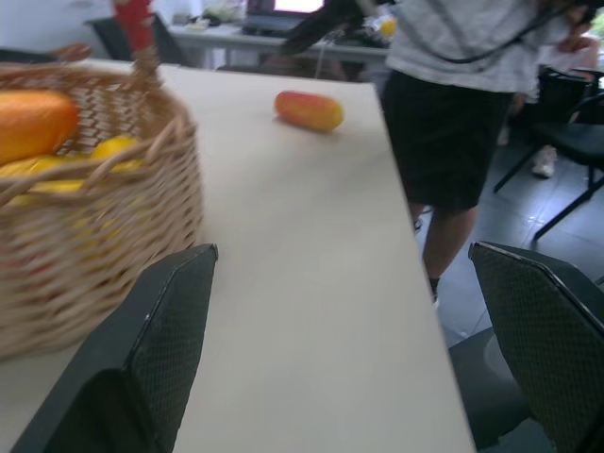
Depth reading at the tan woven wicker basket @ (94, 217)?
about 16.7 cm
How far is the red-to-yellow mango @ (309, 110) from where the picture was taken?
about 51.1 cm
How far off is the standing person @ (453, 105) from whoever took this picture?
about 84.3 cm
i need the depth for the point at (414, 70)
about 83.5 cm
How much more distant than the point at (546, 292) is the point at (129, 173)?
about 9.9 cm
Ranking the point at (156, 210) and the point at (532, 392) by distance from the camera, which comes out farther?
the point at (156, 210)
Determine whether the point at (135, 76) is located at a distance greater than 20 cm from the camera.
yes
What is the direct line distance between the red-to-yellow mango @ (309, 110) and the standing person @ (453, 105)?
about 48.6 cm
